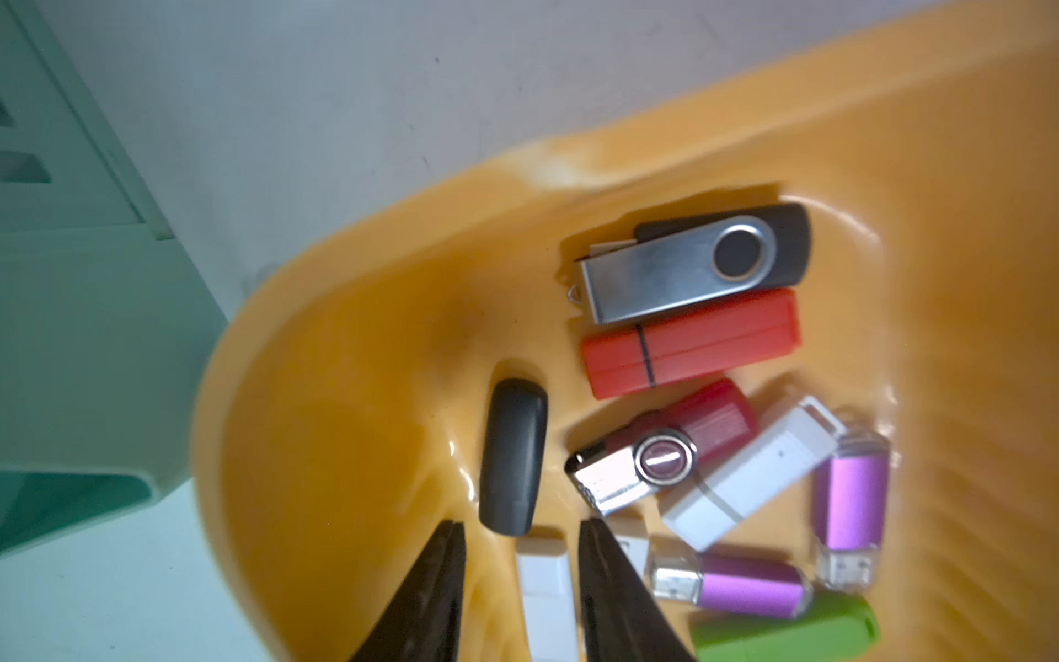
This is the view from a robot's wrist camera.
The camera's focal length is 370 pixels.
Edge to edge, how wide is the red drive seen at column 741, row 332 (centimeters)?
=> Around 1.7 cm.
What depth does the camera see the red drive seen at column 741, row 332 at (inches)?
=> Around 3.8 in.
